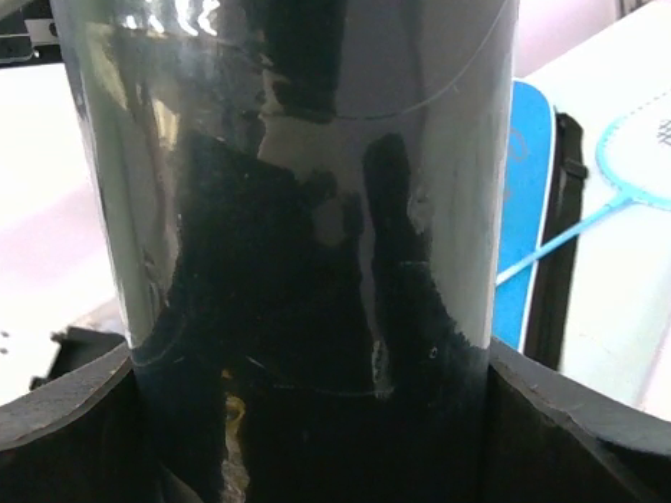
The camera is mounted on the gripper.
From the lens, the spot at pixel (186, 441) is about 84 mm away.
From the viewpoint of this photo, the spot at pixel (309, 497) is 81 mm away.
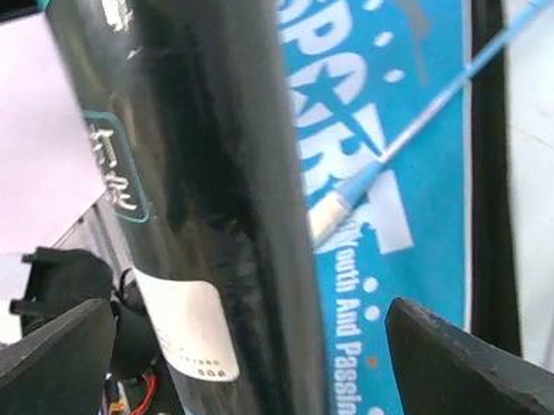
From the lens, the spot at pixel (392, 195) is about 457 mm away.
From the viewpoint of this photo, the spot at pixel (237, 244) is 165 mm away.
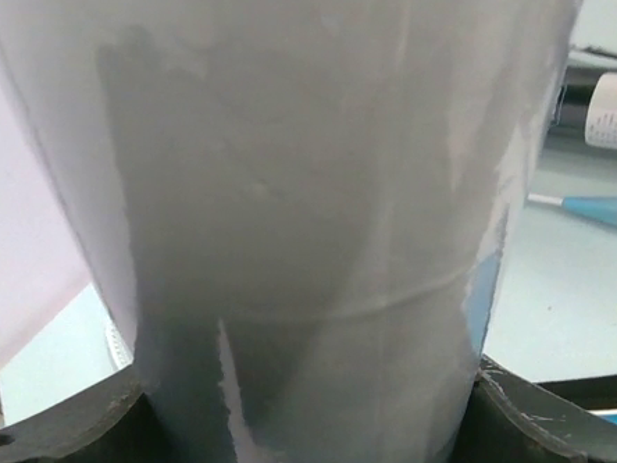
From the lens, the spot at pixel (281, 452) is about 84 mm away.
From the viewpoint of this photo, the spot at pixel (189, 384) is 81 mm away.
